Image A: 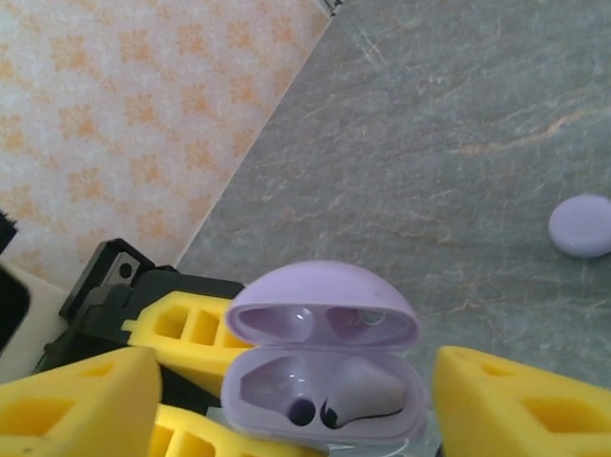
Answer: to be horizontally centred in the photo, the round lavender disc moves left.
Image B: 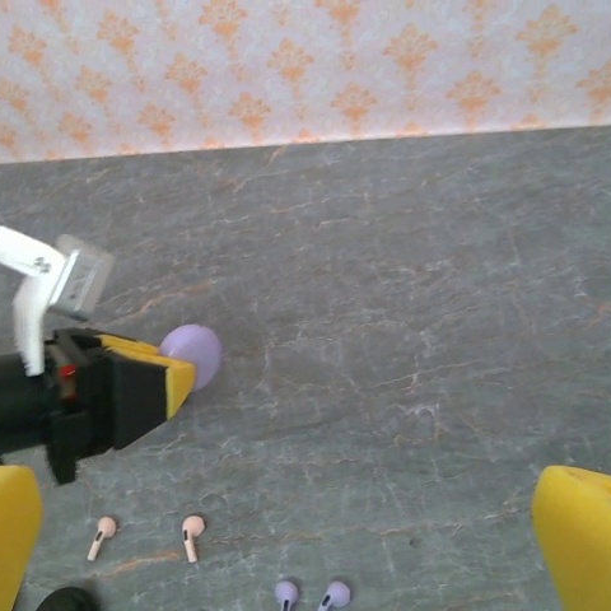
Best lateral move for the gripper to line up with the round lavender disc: left.
